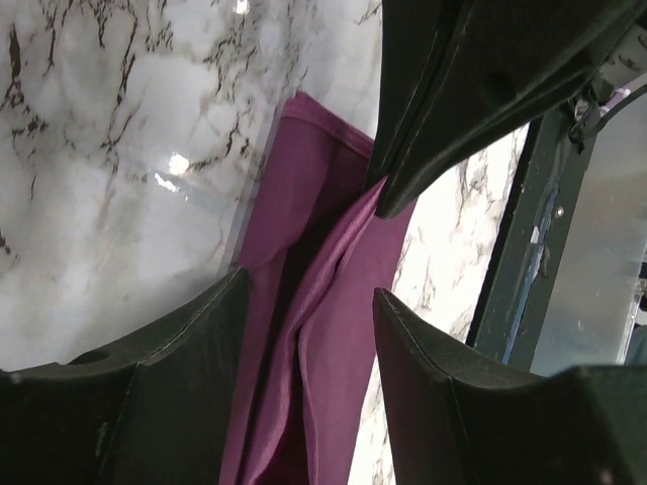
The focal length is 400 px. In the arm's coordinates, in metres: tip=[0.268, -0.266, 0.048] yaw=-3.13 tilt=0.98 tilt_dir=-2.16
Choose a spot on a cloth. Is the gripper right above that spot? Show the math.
Cloth: pixel (313, 219)
Going straight down, the gripper lands at: (302, 295)
Gap right in the image ≈ 0.019 m
Gap up in the image ≈ 0.028 m
Image right, in the arm's axes = (cos(yaw), sin(yaw)) = (cos(-3.13), sin(-3.13)) = (-1.000, -0.012)
Image up, in the arm's axes = (-sin(yaw), cos(yaw)) = (0.012, -1.000)
Move = gap right × image right + gap up × image up = 0.019 × (-1.000, -0.012) + 0.028 × (0.012, -1.000) = (-0.019, -0.028) m
Goal = tip + move = (0.268, -0.266) + (-0.019, -0.028) = (0.249, -0.294) m
Length of the move = √((-0.019)² + (-0.028)²) = 0.034 m
Lined up (within 0.02 m)? 0.034 ≥ 0.02, so no
